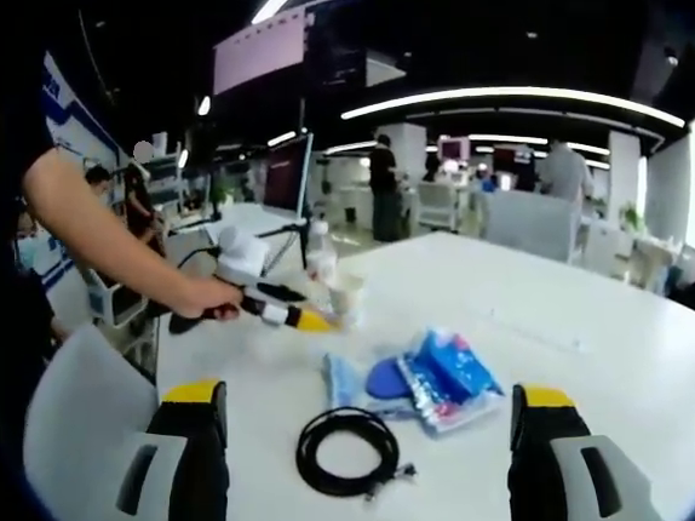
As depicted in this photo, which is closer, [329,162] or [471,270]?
[471,270]

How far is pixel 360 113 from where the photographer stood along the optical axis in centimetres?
475.0

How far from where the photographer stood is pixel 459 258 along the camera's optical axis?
800 millimetres

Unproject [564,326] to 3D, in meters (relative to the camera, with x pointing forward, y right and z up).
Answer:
(0.377, 0.448, -0.132)

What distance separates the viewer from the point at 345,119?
17.605 feet

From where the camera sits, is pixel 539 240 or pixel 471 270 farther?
pixel 539 240

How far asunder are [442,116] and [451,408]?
6232 millimetres

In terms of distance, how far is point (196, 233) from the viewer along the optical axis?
5.194 feet

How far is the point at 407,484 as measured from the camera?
0.176m

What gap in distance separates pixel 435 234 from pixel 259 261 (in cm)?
95.2

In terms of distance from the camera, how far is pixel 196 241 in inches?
62.46

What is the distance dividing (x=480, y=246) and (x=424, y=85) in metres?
3.863

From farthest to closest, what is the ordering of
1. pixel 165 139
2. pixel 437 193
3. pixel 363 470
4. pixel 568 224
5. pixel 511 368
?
pixel 165 139, pixel 437 193, pixel 568 224, pixel 511 368, pixel 363 470

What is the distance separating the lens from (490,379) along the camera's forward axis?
0.265m

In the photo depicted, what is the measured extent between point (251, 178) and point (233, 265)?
492.0 centimetres

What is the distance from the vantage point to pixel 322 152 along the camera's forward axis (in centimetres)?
548.6

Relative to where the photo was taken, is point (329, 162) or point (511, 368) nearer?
point (511, 368)

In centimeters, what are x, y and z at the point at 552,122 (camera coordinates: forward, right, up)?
(346.9, 416.8, 297.6)

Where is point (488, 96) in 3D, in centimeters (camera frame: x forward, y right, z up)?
(351.7, 253.2, 311.4)

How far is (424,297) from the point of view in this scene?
56.1 cm

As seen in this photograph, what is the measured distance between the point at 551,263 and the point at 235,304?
98.1 centimetres

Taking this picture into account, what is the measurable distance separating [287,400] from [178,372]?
8.17 inches

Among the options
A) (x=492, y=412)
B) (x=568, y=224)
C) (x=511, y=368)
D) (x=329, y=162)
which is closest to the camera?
(x=492, y=412)
